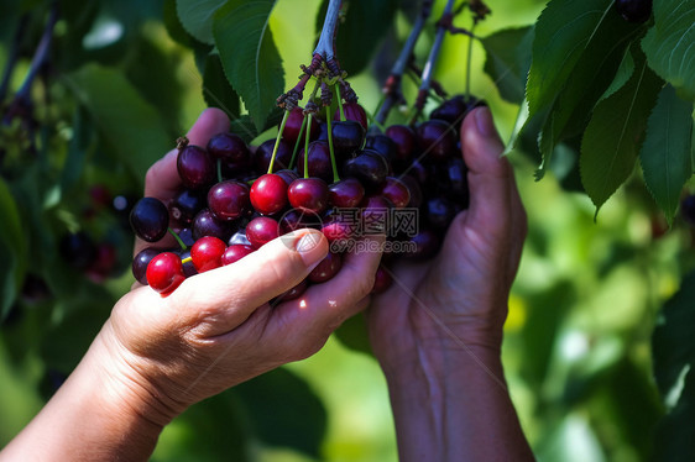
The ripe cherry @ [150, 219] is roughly 2 centimeters across.
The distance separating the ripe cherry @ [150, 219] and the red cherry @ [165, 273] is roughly 4 centimeters.
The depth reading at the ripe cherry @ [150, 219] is 50 centimeters.
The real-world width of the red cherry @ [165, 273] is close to 2 centimeters.
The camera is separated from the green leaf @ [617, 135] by 46 centimeters.
